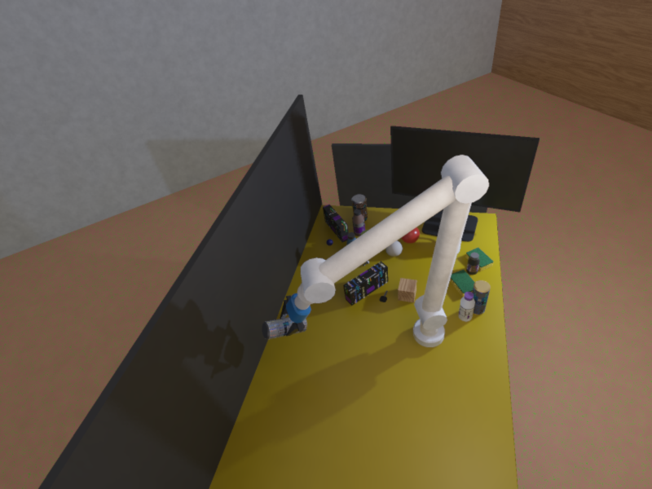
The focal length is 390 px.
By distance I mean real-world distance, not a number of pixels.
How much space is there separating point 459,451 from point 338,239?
0.971m

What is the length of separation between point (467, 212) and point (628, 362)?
1904 mm

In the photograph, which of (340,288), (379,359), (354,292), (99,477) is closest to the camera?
(99,477)

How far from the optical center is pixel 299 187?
1.656 meters

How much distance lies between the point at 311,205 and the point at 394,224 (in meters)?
0.927

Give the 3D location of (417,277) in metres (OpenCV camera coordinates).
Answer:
(0.366, 0.132, 1.571)

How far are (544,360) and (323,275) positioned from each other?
6.057ft

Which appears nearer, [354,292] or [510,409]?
[510,409]

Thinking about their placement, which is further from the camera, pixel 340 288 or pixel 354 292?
pixel 340 288

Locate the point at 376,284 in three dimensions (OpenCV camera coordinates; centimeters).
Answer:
(19.9, 15.8, 153.8)

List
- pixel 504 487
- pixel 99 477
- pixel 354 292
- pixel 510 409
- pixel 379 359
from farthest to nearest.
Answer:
pixel 354 292, pixel 379 359, pixel 510 409, pixel 504 487, pixel 99 477

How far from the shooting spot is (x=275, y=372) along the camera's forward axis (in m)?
1.357

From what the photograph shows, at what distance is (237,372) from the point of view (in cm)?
123.7

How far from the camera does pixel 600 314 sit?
2382mm

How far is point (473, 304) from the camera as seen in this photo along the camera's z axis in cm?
134.0

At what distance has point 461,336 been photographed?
1.359m

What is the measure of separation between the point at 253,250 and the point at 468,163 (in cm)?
70.5

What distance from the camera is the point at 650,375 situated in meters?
2.091

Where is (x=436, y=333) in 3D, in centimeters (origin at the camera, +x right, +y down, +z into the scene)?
(37.5, 30.3, 133.7)

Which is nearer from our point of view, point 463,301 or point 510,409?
point 510,409

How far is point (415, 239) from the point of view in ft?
5.479

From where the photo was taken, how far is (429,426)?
1.161 metres

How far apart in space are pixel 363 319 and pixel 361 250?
0.563 metres
